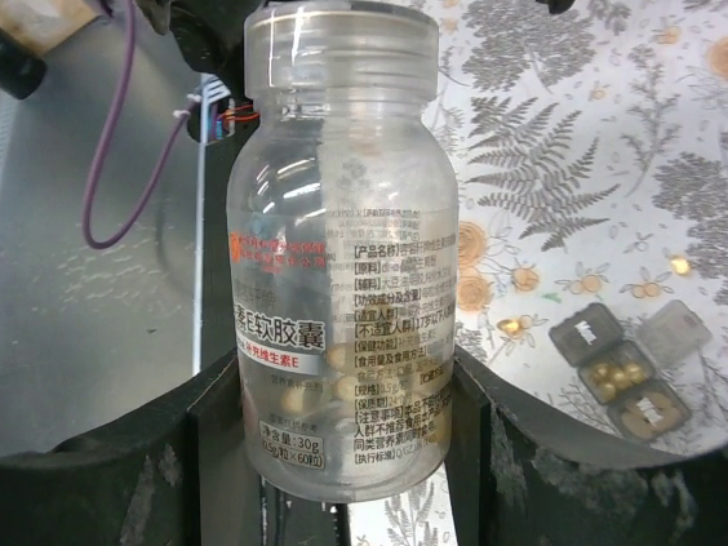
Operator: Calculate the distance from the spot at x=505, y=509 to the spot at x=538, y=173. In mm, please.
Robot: 353 mm
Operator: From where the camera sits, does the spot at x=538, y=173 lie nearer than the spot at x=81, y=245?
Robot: Yes
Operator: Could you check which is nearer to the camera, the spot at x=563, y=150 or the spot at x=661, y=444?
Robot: The spot at x=661, y=444
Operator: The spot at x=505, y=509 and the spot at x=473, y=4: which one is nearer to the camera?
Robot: The spot at x=505, y=509
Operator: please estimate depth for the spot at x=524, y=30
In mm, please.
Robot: 449 mm
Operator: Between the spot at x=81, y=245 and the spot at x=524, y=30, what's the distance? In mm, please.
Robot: 508 mm
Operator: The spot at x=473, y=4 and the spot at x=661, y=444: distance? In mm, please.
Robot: 404 mm
